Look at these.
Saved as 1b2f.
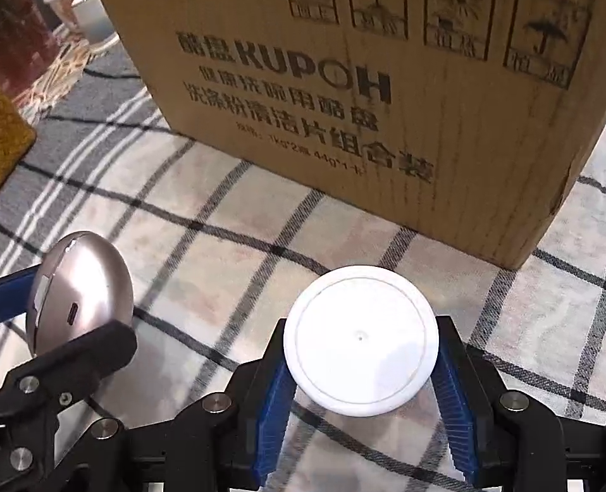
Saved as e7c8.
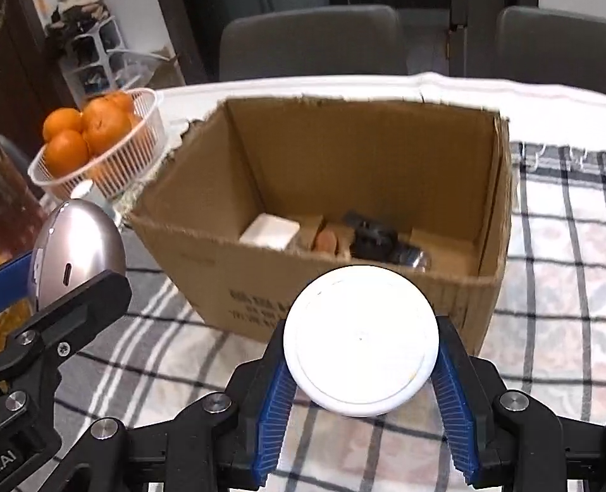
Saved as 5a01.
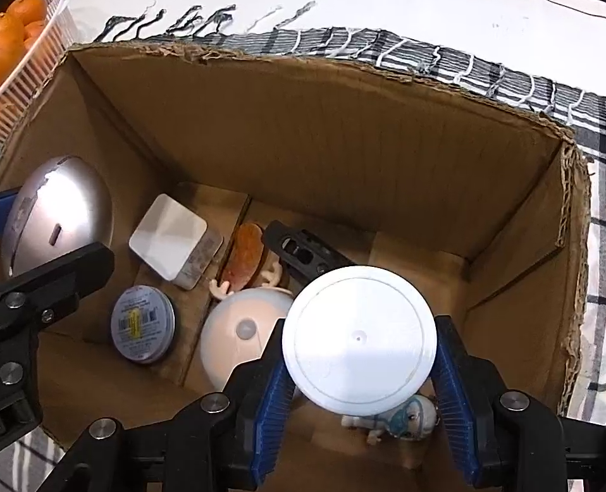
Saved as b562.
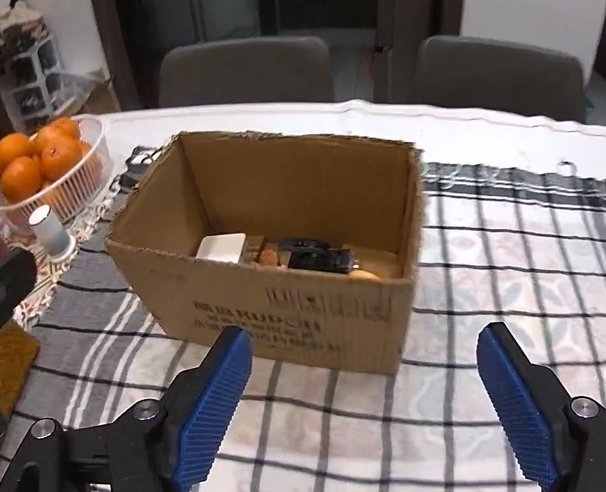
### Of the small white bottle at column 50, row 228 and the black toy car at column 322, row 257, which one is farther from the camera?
the small white bottle

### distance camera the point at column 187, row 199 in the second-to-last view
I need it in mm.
approximately 275 millimeters

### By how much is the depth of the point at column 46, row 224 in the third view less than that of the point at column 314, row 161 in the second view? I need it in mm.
211 millimeters

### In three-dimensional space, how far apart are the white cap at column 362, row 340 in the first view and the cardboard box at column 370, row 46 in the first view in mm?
approximately 79 millimeters

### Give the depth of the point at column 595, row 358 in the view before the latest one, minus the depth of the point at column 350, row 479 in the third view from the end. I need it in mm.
-44 millimeters

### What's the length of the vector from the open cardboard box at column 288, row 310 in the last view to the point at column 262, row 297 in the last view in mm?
approximately 21 millimeters

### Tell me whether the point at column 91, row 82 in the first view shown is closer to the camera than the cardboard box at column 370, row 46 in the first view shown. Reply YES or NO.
NO

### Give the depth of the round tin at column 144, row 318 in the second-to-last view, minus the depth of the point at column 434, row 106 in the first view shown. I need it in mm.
127 millimeters

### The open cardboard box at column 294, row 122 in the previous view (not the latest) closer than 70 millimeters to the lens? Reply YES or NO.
NO

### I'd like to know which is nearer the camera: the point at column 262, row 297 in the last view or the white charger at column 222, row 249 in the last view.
the point at column 262, row 297 in the last view

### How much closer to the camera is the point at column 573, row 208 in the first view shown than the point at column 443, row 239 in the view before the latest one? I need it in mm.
44 millimeters

